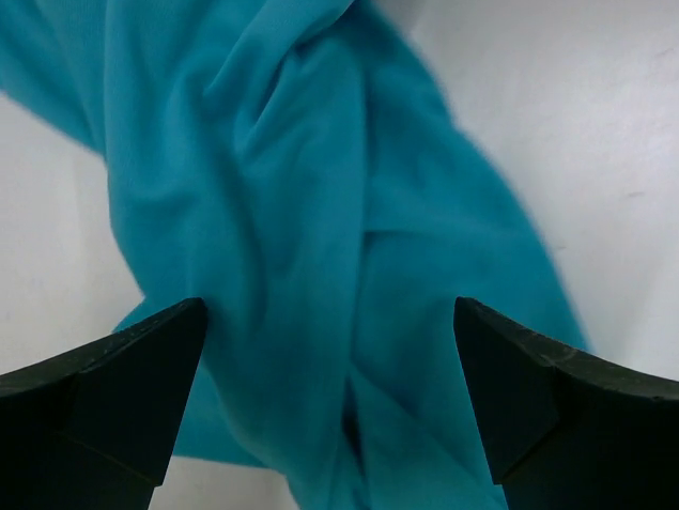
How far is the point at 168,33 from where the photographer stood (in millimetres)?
144

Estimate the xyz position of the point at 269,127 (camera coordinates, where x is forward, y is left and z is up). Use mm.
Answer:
(144, 24, 43)

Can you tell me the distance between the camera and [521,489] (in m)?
0.09

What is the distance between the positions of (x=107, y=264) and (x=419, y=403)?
0.17 m

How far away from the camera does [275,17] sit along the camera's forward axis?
5.30 inches

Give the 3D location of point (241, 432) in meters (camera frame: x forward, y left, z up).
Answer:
(0.156, 0.037, -0.067)

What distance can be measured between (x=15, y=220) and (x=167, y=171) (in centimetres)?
13.3

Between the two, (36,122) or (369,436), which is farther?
(36,122)

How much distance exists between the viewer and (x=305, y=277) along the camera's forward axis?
0.15 m

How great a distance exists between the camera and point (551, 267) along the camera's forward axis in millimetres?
160

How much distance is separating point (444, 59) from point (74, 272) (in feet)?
0.68

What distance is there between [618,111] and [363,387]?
0.463 ft

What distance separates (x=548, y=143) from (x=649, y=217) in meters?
0.05

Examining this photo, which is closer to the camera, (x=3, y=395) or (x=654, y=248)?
(x=3, y=395)

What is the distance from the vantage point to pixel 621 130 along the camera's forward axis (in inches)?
6.13

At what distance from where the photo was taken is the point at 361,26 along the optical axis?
0.502 feet

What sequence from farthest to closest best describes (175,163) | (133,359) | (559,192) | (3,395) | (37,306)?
1. (37,306)
2. (559,192)
3. (175,163)
4. (133,359)
5. (3,395)

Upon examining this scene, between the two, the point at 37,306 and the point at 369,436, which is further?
the point at 37,306

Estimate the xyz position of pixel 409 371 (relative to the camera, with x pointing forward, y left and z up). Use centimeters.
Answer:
(16.0, -2.7, -4.5)

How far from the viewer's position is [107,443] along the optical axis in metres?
0.09

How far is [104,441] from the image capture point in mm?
88

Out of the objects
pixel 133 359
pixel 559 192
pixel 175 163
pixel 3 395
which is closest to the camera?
pixel 3 395

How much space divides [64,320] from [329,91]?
0.627 feet
